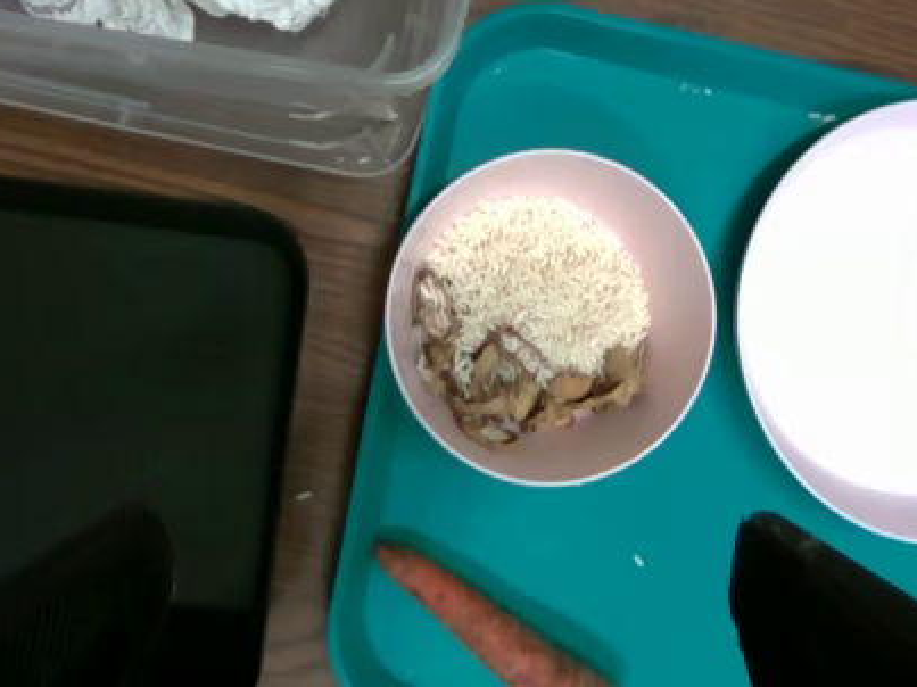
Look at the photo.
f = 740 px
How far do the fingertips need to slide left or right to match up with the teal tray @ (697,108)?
For the teal tray @ (697,108): 10.5 centimetres to the right.
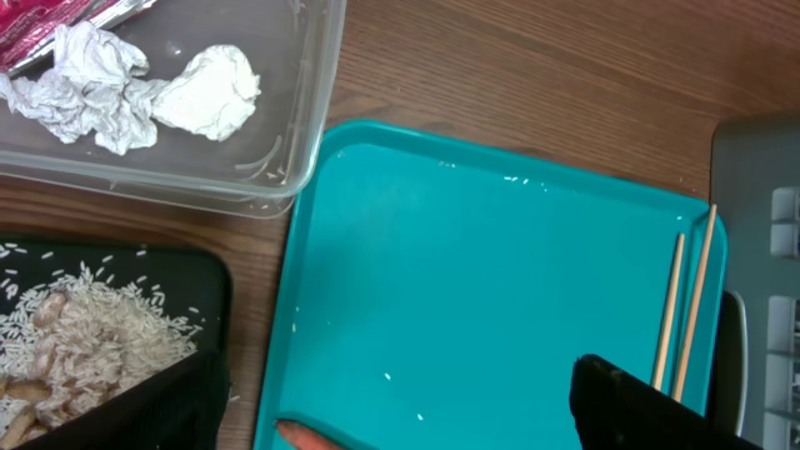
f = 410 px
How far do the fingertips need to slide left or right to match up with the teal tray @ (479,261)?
For the teal tray @ (479,261): 6.4 centimetres to the right.
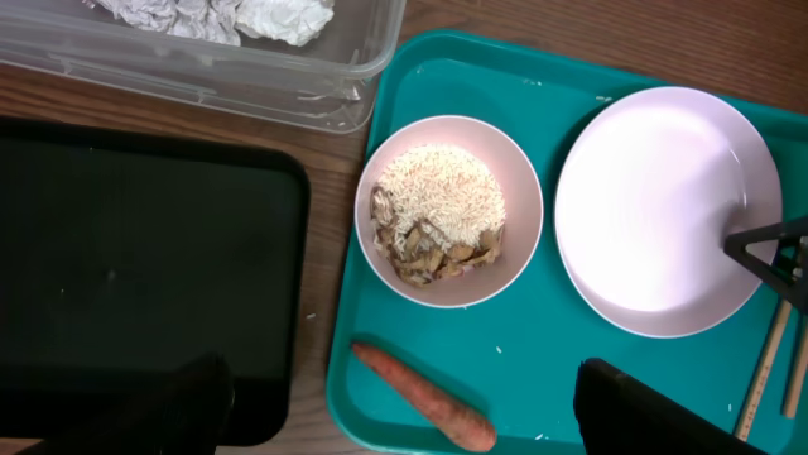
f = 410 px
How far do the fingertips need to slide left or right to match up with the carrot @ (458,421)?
For the carrot @ (458,421): 3.8 centimetres to the right.
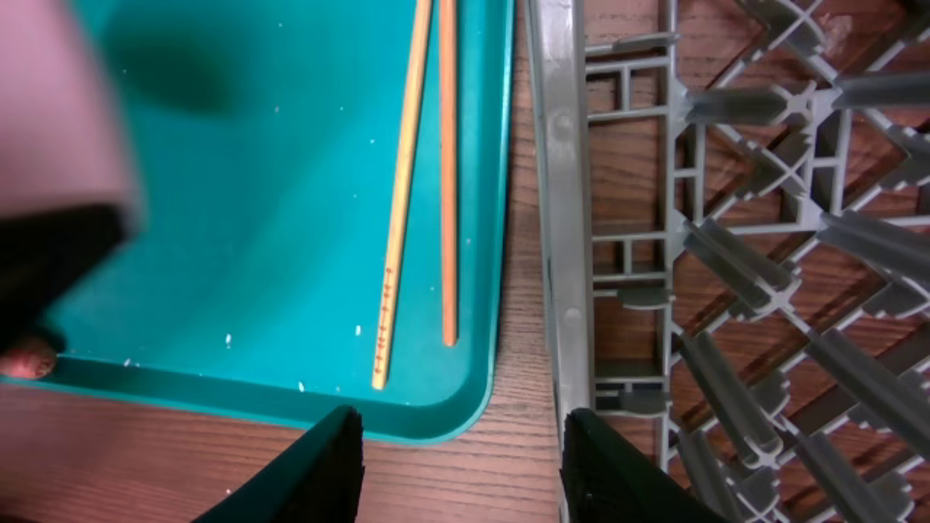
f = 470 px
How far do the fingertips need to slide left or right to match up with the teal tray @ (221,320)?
For the teal tray @ (221,320): 14.3 centimetres to the left.
